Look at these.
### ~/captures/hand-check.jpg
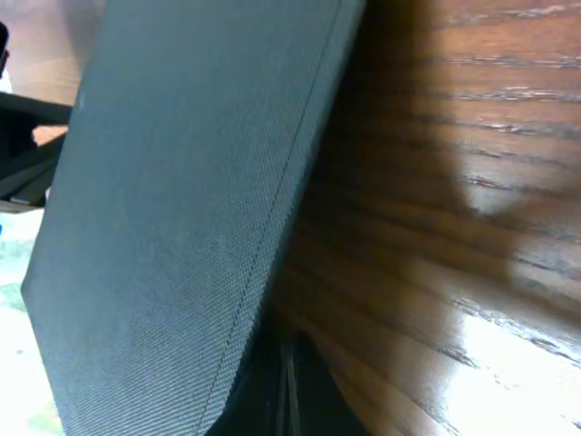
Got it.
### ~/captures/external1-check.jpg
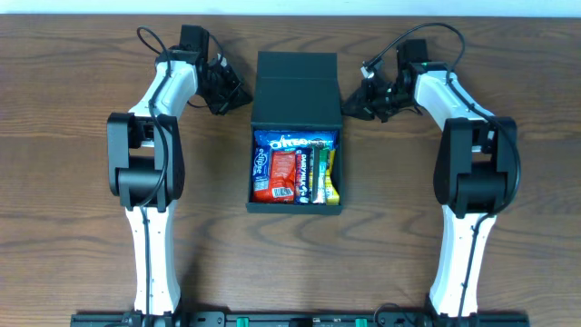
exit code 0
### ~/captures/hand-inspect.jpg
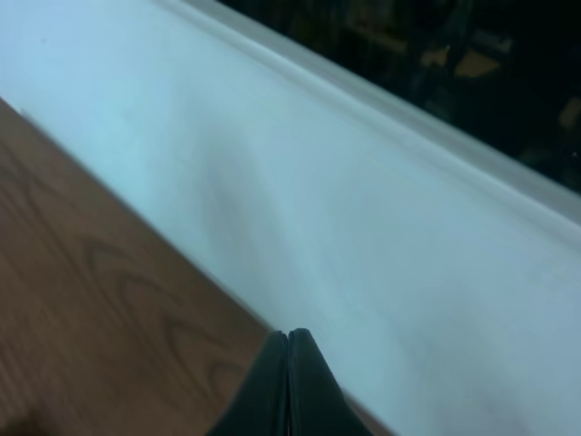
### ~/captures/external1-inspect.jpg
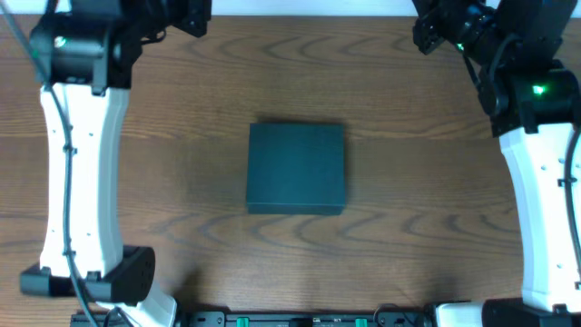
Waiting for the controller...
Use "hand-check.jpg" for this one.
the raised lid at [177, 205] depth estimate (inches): 4
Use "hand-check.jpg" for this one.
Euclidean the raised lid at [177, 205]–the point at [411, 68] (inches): 3
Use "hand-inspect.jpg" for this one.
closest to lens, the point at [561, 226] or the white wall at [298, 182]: point at [561, 226]
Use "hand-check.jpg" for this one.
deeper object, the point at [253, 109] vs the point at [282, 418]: point at [253, 109]
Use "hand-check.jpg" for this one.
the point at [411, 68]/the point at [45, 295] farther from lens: point at [45, 295]
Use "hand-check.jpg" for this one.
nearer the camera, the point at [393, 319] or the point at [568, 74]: point at [568, 74]
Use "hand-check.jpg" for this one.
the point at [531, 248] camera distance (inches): 3
